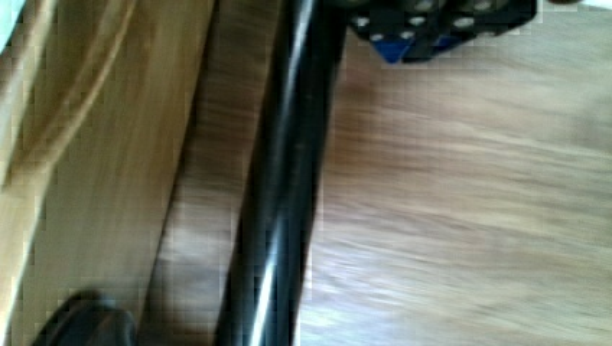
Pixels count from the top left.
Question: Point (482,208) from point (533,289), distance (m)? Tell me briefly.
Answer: Straight-line distance, point (482,208) to point (533,289): 0.040m.

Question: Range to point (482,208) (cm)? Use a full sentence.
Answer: Point (482,208) lies at roughly 20.0cm from the camera.

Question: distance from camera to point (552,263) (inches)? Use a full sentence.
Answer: The camera sees point (552,263) at a depth of 7.8in.

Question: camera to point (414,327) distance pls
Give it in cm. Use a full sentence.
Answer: The camera sees point (414,327) at a depth of 18.8cm.

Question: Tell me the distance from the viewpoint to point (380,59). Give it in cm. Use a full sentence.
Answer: Seen from the camera, point (380,59) lies at a depth of 21.2cm.

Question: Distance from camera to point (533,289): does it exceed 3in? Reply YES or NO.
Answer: YES

